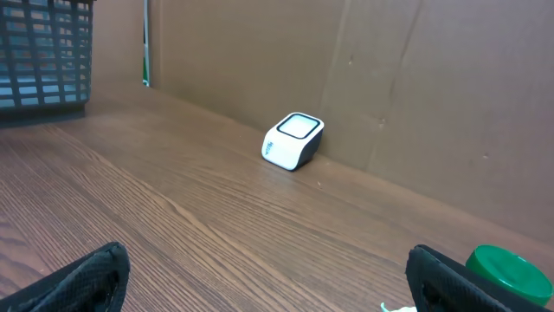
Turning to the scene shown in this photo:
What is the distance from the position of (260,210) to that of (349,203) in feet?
0.55

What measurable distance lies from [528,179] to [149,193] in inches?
24.56

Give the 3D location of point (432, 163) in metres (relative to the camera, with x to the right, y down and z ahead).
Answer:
(0.312, 0.018, 0.552)

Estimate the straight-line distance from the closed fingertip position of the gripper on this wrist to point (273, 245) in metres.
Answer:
0.29

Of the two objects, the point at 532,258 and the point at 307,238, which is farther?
the point at 532,258

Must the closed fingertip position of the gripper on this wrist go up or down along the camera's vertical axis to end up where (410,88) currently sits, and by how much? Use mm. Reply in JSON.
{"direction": "up", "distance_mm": 162}

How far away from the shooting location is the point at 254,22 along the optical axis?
28.30 inches

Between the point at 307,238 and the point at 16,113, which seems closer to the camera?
the point at 307,238

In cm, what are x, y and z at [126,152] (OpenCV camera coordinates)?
(-28.2, -0.3, 53.3)

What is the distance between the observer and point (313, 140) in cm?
59.3

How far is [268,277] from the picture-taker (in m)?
0.32

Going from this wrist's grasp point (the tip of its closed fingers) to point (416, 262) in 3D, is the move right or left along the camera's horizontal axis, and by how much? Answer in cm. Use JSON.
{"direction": "right", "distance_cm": 4.6}

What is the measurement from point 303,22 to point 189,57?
0.44 m

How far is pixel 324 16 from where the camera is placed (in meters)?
0.61

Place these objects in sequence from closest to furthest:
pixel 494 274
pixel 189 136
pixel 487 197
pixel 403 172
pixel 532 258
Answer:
pixel 494 274, pixel 532 258, pixel 487 197, pixel 403 172, pixel 189 136

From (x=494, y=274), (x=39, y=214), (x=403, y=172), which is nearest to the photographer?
(x=494, y=274)

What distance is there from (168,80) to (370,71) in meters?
0.72

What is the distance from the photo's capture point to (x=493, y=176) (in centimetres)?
49.9

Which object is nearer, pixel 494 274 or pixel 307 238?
pixel 494 274

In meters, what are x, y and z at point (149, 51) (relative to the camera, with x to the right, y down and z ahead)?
(-0.464, -0.381, 1.035)

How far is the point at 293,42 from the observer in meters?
0.67

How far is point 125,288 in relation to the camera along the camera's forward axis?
94mm

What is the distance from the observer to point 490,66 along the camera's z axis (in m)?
0.46

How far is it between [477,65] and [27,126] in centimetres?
85.7

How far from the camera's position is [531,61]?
435 millimetres

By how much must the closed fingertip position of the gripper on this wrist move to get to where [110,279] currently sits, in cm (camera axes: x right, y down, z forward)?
(-5.0, 0.3, -1.0)

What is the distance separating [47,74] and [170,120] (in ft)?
0.87
